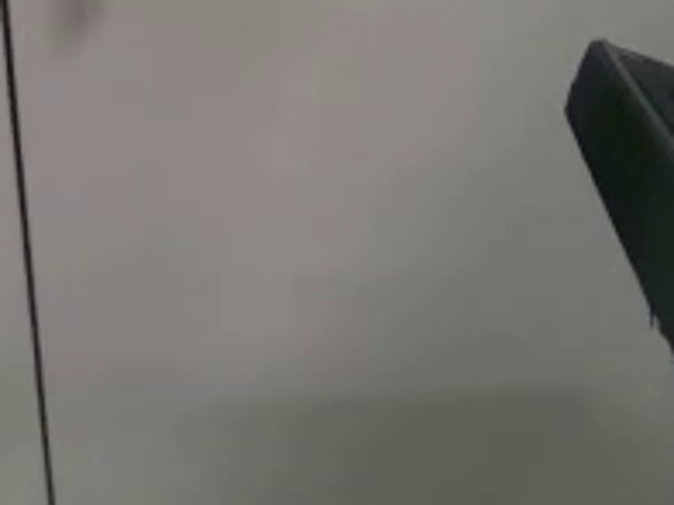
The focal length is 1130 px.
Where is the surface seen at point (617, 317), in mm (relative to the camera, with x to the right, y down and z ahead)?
(108, 25, 496)

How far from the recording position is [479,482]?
59.0cm

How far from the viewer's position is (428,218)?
1.409ft

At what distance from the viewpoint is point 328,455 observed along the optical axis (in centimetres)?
55.2

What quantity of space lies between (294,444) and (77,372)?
0.385 ft

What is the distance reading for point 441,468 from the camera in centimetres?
57.6

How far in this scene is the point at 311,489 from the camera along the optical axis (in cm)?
57.7

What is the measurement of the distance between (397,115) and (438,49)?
0.03 m

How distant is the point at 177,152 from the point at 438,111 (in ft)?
0.29

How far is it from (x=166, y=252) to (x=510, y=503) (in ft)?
0.88

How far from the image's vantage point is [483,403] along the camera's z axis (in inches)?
20.98

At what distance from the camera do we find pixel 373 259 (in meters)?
0.44

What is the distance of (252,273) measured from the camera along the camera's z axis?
44.0cm

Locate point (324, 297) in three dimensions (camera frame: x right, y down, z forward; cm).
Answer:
(-0.7, 1.7, 45.8)

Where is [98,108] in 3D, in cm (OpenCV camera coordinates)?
(-7.7, -4.6, 36.1)

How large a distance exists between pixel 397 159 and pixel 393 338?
10.7cm

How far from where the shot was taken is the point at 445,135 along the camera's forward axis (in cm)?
39.7

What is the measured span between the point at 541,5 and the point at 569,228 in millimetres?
110
